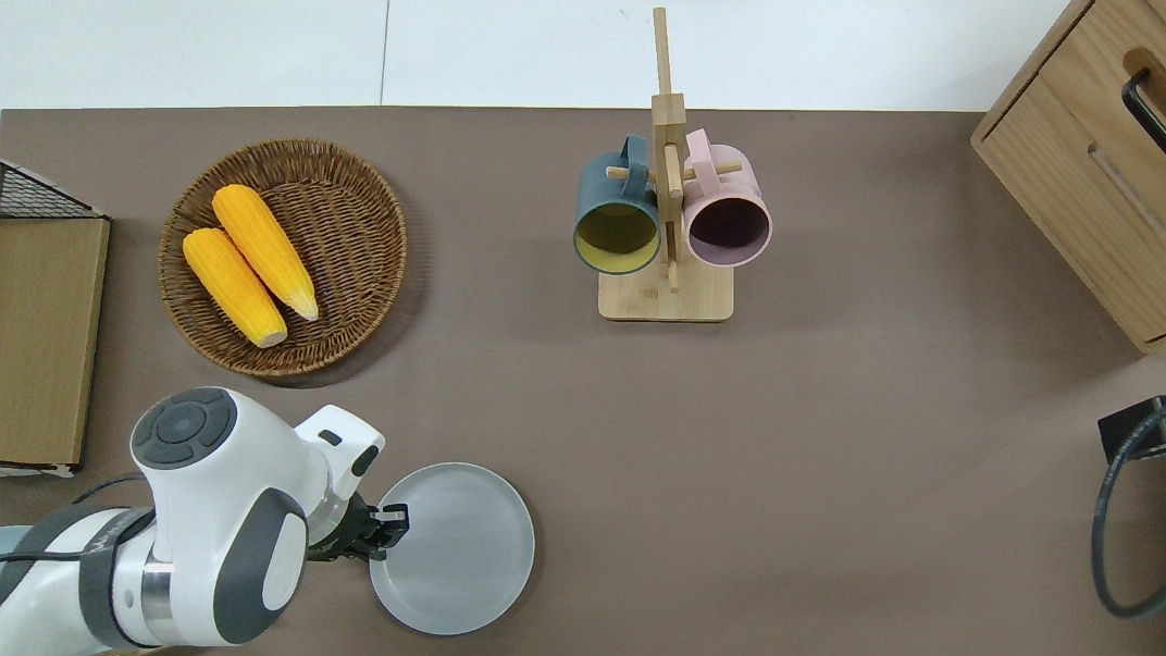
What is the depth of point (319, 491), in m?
0.623
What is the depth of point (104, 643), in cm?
52.0
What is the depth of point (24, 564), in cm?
50.2
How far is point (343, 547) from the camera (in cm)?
70.5
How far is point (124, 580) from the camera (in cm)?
50.0
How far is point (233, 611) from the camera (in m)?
0.509
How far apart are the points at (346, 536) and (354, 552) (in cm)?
10.4
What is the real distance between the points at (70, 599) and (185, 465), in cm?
11.7
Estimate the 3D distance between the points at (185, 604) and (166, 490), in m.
0.077
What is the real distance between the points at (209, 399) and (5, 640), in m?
0.184
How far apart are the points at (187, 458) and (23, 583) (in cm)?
13.2
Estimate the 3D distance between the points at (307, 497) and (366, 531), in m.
0.145
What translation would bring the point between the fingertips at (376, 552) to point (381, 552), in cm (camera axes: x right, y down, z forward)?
1.5, -0.5, -2.4
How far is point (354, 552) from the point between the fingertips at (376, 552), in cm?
5.1
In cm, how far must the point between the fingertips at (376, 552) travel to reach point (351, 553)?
5.6
